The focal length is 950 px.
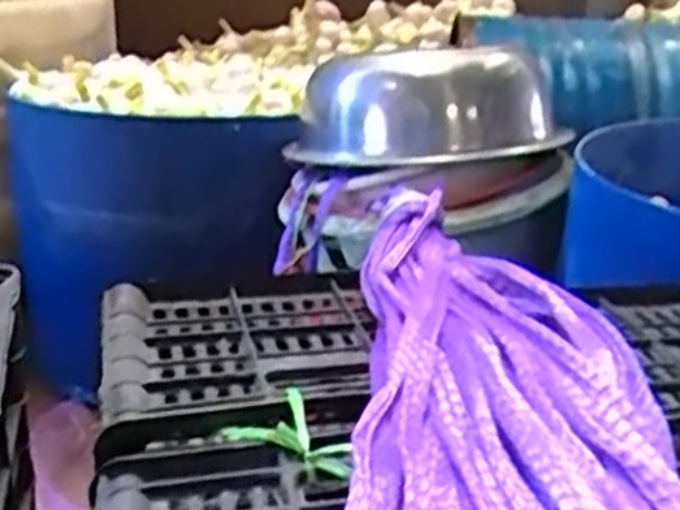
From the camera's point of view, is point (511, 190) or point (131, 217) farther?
point (131, 217)

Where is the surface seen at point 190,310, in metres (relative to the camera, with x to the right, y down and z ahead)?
(-0.121, 0.045, 0.774)

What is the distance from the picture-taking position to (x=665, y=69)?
190.3cm

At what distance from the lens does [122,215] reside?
1.40m

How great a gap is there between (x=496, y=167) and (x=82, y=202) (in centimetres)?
63.8

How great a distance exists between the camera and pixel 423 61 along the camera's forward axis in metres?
1.32

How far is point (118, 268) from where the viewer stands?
1.39 metres

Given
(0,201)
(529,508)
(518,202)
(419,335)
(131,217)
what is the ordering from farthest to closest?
1. (0,201)
2. (131,217)
3. (518,202)
4. (419,335)
5. (529,508)

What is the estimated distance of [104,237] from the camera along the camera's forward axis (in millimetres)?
1405

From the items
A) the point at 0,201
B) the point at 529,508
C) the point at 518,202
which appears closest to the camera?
the point at 529,508

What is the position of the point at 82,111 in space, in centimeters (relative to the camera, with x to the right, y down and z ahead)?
(-38.9, -21.7, 144.7)

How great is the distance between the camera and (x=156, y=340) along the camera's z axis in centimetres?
70.7

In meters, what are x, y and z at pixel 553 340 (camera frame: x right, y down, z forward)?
(0.140, 0.056, 0.617)

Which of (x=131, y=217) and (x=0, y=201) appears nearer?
(x=131, y=217)

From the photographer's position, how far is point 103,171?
141.9cm

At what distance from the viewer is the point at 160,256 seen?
4.453 ft

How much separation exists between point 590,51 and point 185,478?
1.52 metres

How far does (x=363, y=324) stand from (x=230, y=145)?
0.71m

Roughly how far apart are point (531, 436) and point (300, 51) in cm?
211.3

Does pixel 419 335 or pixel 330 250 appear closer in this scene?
pixel 419 335

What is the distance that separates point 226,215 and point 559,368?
838 millimetres

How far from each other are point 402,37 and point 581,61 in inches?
32.79

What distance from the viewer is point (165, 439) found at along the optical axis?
1.866 feet
